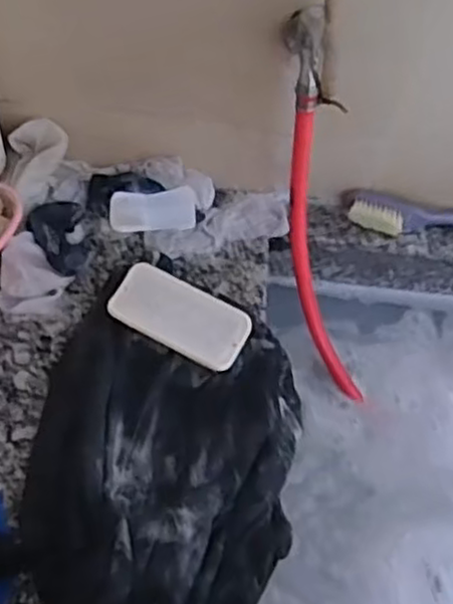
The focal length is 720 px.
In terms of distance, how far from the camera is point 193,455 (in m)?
0.686

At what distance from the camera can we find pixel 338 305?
994 millimetres

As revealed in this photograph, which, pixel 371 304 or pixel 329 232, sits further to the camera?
pixel 371 304

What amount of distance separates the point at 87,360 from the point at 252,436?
0.183 metres

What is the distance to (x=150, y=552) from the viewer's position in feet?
2.029

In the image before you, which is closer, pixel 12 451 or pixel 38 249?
pixel 12 451

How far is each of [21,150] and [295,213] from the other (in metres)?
0.324

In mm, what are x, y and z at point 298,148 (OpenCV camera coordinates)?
(72, -155, 737)

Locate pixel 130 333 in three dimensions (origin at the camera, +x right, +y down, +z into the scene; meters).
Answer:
(-0.100, 0.032, 0.744)

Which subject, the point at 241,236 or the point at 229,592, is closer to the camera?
the point at 229,592

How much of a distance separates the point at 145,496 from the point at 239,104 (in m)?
0.461

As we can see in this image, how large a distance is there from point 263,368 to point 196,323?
0.082 m

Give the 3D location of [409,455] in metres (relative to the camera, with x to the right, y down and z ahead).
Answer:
(0.219, 0.185, 0.878)

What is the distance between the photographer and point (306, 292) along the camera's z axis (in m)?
0.861

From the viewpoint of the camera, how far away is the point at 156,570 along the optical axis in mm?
609

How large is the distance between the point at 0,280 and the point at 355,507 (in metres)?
0.474

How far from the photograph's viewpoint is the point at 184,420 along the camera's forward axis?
70.3 cm

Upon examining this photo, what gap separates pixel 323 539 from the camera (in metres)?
0.809

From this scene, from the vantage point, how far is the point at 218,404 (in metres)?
0.715

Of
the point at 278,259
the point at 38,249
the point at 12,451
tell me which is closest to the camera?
the point at 12,451

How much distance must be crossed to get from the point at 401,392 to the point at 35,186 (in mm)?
514

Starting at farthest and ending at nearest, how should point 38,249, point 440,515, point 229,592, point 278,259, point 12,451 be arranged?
point 278,259 > point 440,515 > point 38,249 > point 12,451 > point 229,592

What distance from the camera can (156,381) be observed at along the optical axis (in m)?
0.721
